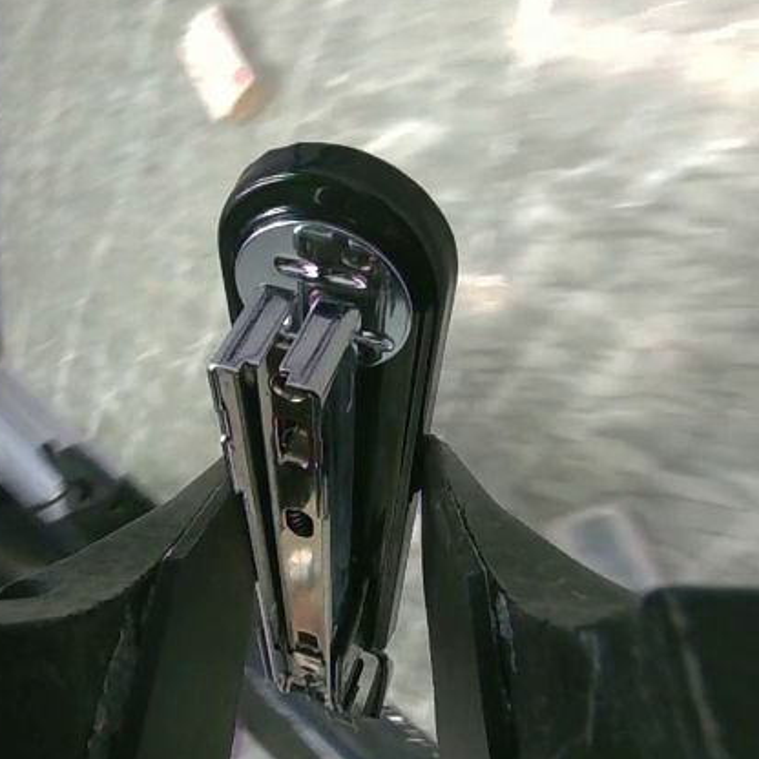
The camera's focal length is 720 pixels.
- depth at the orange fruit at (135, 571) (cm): not in this picture
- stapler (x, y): (396, 239)
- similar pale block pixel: (221, 62)
